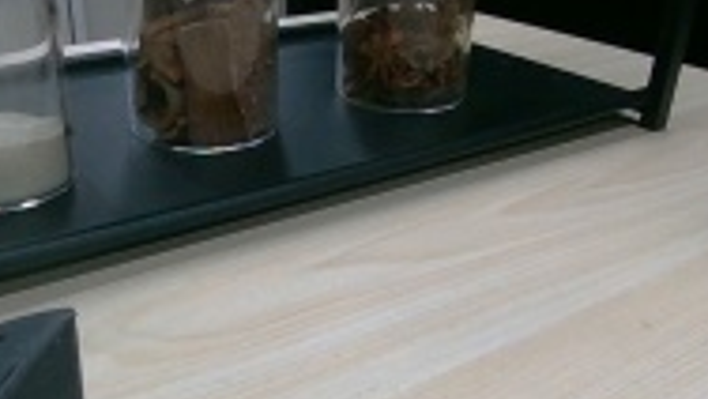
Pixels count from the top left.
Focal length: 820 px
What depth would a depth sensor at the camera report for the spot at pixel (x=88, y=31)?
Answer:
~1724 mm
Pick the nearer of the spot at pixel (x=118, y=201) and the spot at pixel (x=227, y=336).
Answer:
the spot at pixel (x=227, y=336)
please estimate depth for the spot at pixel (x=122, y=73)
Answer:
~432 mm
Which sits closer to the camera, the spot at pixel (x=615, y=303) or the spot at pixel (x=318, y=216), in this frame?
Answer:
the spot at pixel (x=615, y=303)
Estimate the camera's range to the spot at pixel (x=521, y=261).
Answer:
~285 mm
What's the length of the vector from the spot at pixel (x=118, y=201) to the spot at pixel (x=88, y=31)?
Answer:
~1541 mm
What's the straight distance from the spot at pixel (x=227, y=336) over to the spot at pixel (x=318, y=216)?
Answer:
~87 mm
